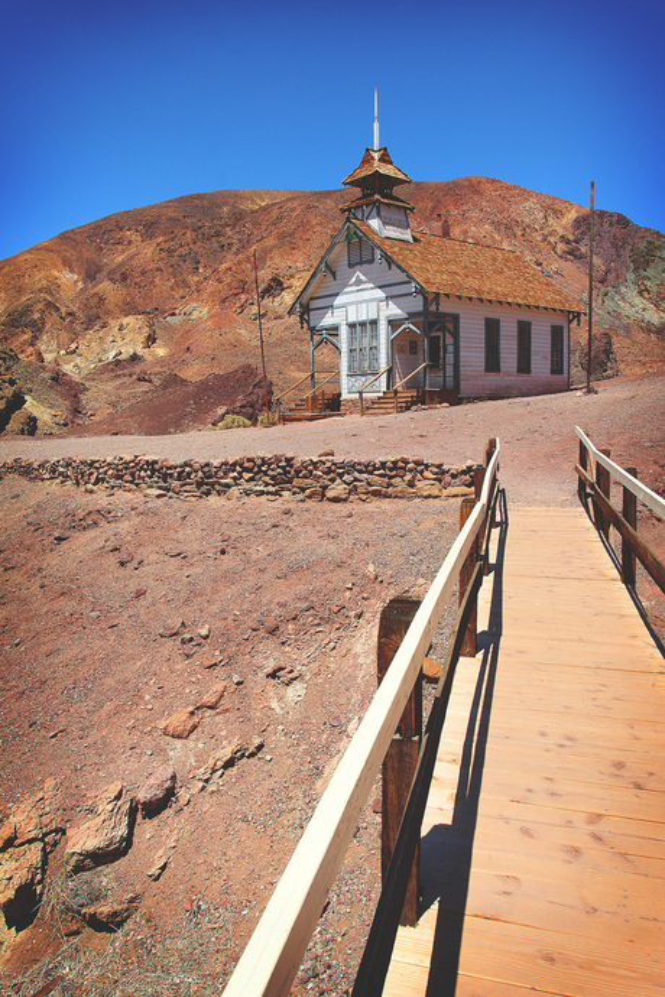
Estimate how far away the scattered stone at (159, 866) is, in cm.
543.6
